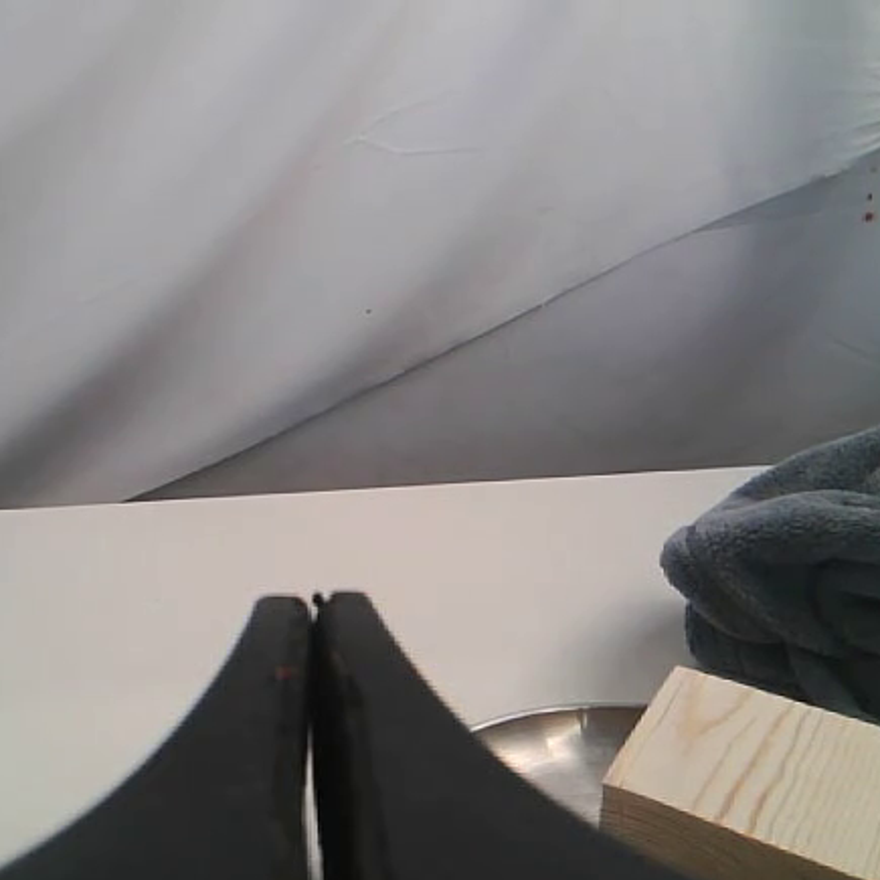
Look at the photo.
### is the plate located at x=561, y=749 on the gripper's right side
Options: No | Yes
Yes

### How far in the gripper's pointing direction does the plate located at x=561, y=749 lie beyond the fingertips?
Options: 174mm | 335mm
174mm

